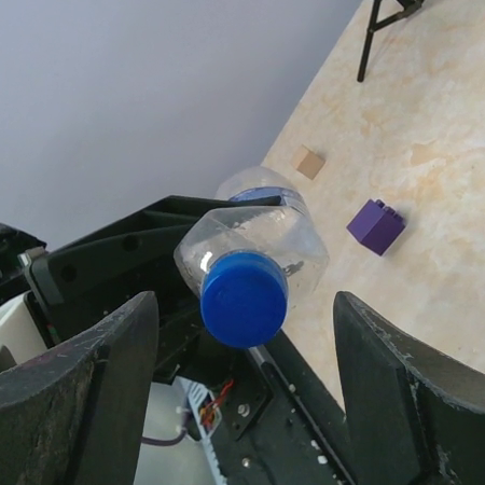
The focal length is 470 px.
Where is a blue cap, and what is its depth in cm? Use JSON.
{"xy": [244, 287], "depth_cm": 15.6}
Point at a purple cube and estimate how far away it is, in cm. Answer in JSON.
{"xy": [377, 224], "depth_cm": 44.0}
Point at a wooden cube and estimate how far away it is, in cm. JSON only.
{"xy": [307, 162], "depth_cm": 61.2}
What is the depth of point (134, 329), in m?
0.115
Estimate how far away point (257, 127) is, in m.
0.807
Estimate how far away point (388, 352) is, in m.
0.094
